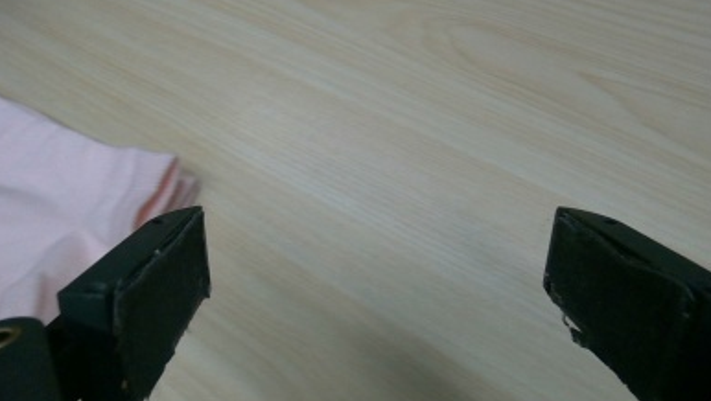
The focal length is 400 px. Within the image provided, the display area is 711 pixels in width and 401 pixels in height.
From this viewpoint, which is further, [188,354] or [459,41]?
[459,41]

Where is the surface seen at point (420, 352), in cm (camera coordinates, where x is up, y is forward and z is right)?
(-5.5, 14.4, 2.3)

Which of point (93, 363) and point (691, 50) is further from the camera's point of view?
point (691, 50)

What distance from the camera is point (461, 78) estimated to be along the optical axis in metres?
0.200

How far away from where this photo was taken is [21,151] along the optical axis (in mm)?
188

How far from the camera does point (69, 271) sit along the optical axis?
0.164m

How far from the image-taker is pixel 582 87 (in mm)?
194

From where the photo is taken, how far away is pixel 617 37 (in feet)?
0.682

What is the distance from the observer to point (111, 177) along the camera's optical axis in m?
0.183

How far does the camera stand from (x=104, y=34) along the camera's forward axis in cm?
23.0

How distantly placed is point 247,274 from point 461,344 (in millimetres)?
86

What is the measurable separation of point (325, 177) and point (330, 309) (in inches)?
2.30

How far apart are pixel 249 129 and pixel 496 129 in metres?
0.116

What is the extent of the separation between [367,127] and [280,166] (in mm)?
45

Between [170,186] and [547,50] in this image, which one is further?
[547,50]

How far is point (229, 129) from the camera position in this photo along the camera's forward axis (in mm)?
193

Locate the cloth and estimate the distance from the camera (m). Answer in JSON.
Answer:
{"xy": [39, 229], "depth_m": 0.172}

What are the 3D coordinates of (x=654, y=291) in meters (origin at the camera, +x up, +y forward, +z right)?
(-0.015, 0.066, 0.048)
